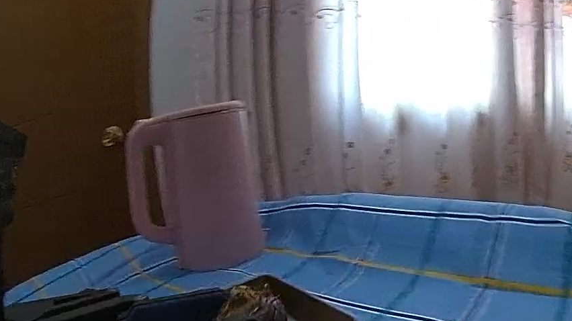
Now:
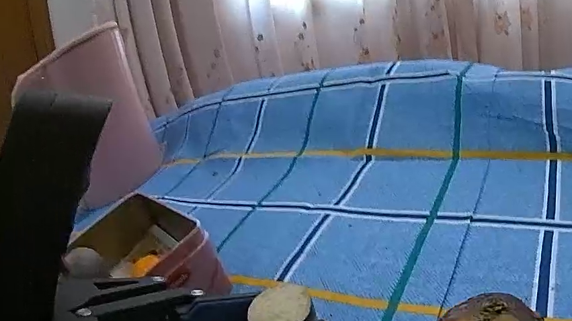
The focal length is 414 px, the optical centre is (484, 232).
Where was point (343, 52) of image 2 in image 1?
[423, 174]
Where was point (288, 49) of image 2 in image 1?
[374, 161]
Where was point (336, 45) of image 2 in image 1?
[418, 165]
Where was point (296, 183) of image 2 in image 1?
[420, 298]
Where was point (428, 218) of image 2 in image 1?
out of view
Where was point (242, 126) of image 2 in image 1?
[358, 234]
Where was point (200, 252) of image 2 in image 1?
out of view
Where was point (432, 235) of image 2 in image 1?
out of view
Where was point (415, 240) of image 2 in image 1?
out of view
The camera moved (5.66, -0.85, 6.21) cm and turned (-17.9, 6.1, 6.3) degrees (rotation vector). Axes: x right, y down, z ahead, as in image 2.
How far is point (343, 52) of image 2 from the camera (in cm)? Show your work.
Same point in image 1: (423, 174)
Lens distortion: too large to triangulate
Depth ~ 115.5 cm
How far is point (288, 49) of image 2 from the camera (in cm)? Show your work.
Same point in image 1: (374, 161)
Lens distortion: too large to triangulate
Depth ~ 101.2 cm
